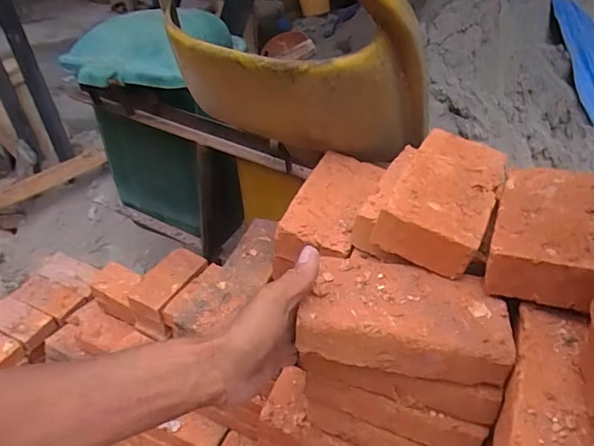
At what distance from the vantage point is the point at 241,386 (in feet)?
1.060

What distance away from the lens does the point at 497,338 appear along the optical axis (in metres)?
0.336

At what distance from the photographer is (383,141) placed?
58.7cm

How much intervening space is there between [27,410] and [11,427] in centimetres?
1.3

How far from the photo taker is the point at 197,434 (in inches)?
27.34

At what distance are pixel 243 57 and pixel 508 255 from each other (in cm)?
30.8

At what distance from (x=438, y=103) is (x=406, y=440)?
127.1 cm

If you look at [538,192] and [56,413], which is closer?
[56,413]

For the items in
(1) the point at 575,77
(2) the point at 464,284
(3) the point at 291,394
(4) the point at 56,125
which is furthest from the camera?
(1) the point at 575,77

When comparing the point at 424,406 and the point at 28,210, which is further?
the point at 28,210

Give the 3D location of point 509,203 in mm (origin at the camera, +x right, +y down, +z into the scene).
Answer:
(184, -17, 400)

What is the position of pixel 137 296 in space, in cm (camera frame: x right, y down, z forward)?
(-29.8, 13.8, 86.2)

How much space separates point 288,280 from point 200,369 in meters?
0.087

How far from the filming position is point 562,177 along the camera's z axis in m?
0.421

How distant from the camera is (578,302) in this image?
1.091 ft

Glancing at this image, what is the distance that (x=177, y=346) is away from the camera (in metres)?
0.315

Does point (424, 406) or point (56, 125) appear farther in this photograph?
point (56, 125)

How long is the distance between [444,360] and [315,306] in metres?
0.102

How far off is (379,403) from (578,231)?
0.698 feet

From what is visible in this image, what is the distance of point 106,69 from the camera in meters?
0.824

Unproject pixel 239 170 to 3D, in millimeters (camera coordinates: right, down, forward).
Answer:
(-106, -96, 848)

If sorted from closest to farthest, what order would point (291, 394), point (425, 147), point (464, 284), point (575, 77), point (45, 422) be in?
point (45, 422)
point (464, 284)
point (425, 147)
point (291, 394)
point (575, 77)

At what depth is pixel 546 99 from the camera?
197.9 cm
